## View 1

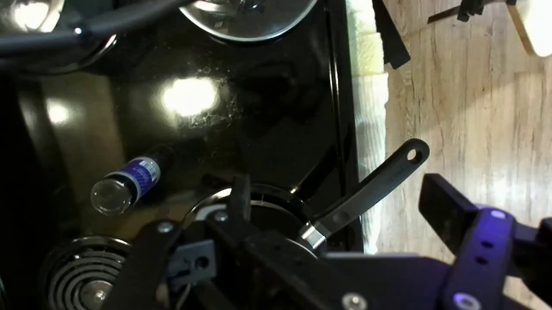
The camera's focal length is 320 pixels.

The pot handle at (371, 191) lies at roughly 36.9 cm from the camera.
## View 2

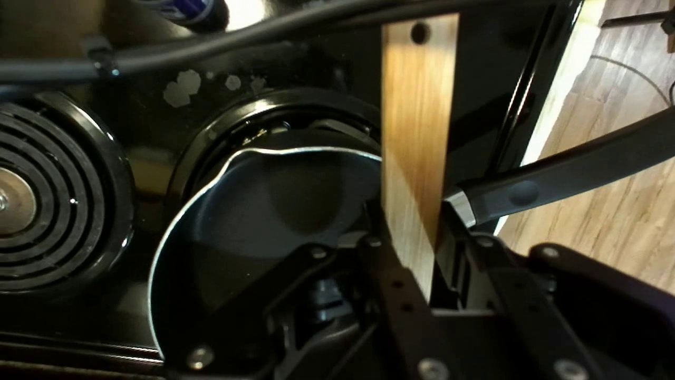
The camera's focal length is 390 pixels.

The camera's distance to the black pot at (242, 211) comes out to 31.4 cm.
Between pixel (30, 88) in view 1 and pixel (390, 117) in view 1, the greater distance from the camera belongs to pixel (390, 117) in view 1.
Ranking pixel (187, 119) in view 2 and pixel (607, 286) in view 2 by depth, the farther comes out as pixel (187, 119) in view 2.
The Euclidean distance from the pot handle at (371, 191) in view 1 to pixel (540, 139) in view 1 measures 156.5 cm.
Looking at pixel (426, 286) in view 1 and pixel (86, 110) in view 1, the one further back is pixel (86, 110) in view 1.
